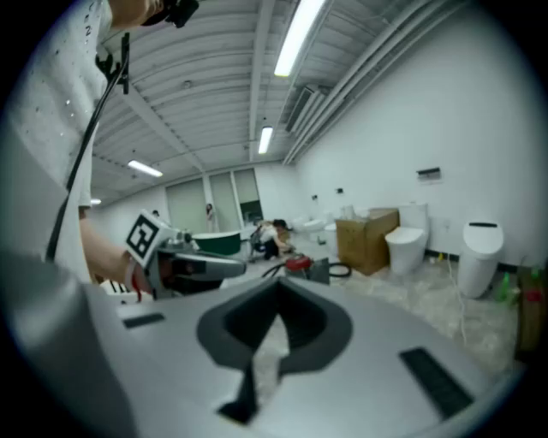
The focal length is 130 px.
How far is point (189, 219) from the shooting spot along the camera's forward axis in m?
3.884

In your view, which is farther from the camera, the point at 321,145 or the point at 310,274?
the point at 321,145

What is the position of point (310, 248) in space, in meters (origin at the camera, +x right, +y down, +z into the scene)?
(0.659, 0.658, 2.509)

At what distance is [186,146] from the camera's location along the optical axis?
8.263 feet

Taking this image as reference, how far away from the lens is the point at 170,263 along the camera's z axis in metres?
0.146

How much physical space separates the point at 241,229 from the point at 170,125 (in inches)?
136.86

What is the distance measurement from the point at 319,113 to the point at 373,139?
1.056 metres

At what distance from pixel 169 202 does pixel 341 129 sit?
542.7cm

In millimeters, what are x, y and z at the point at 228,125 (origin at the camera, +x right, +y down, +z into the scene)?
(-1041, -1909, 2287)

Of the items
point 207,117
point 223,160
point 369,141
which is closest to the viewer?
point 369,141

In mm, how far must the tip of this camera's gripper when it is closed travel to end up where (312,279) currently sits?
1120

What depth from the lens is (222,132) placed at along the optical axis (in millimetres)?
2459

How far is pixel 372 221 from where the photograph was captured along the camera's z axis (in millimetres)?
1179

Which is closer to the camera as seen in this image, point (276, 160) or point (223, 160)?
point (223, 160)

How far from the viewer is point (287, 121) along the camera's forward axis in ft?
8.371

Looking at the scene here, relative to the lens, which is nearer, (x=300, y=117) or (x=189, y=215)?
(x=300, y=117)

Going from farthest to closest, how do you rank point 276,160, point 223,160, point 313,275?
point 276,160 > point 223,160 > point 313,275

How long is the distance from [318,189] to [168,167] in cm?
447.2

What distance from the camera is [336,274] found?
1.292m

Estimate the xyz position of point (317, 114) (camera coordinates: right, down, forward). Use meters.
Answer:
(0.720, -1.856, 1.935)

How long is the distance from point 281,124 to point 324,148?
1.142 meters

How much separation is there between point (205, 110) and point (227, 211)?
308.2cm

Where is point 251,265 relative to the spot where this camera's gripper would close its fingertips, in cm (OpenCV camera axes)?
(-47.0, 84.9, 211.4)

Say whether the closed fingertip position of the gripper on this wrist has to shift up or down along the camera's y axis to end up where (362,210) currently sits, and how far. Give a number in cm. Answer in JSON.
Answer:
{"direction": "up", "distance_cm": 11.8}

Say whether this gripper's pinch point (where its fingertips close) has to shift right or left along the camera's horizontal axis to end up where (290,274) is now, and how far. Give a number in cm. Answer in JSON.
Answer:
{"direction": "right", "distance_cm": 12.7}

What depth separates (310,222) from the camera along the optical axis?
9.631 feet

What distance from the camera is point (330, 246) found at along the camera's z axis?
1.965 meters
